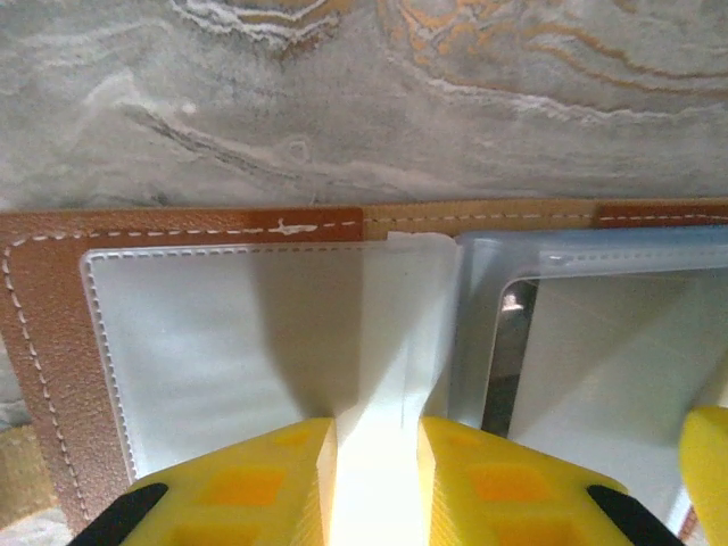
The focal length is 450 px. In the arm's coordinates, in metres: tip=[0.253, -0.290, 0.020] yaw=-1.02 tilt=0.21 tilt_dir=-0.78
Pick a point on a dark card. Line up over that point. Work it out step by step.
Dark card: at (498, 375)
Where the gripper would land: (375, 439)
Gap right in the picture ~ 0.025 m
Gap up in the picture ~ 0.014 m
Picture right, in the arm's axes = (cos(yaw), sin(yaw)) = (cos(-1.02), sin(-1.02)) = (0.523, -0.852)
Picture up, in the arm's axes = (-sin(yaw), cos(yaw)) = (0.852, 0.523)
Move = gap right * picture right + gap up * picture up = 0.025 * (0.523, -0.852) + 0.014 * (0.852, 0.523) = (0.025, -0.014) m
Target = tip + move = (0.253, -0.290) + (0.025, -0.014) = (0.278, -0.304) m
Distance to move = sqrt(0.025**2 + (-0.014)**2) = 0.029 m
Already lined up (within 0.02 m)? 0.029 >= 0.02, so no
